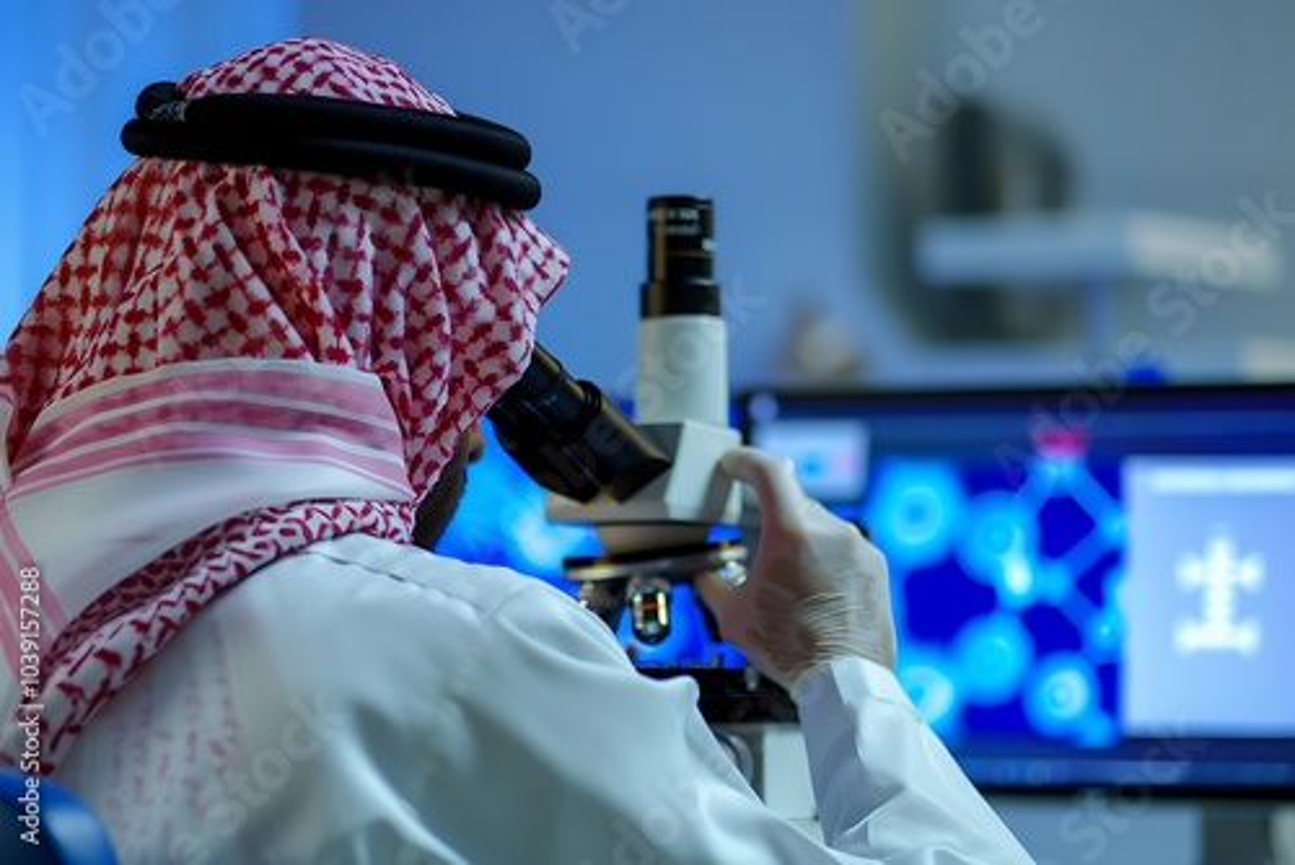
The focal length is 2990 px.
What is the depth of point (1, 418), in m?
1.42
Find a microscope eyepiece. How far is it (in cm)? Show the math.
Position in the image: (573, 436)
Edges: (506, 392), (646, 483)
Size in the image = √((646 - 506)² + (483 - 392)²) = 167 px
True size ≈ 9.0 cm
Distance = focal length · true size / size in the image = 2990 · 9.0 / 167 = 161.1 cm
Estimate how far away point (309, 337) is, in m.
1.36
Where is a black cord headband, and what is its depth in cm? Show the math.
Position in the image: (335, 141)
Edges: (133, 120), (527, 161)
Size in the image = √((527 - 133)² + (161 - 120)²) = 396 px
True size ≈ 18.3 cm
Distance = focal length · true size / size in the image = 2990 · 18.3 / 396 = 138.2 cm
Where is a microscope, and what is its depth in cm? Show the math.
Position in the image: (661, 493)
Edges: (651, 203), (786, 814)
Size in the image = √((786 - 651)² + (814 - 203)²) = 626 px
True size ≈ 35.0 cm
Distance = focal length · true size / size in the image = 2990 · 35.0 / 626 = 167.2 cm
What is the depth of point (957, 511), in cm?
207.3
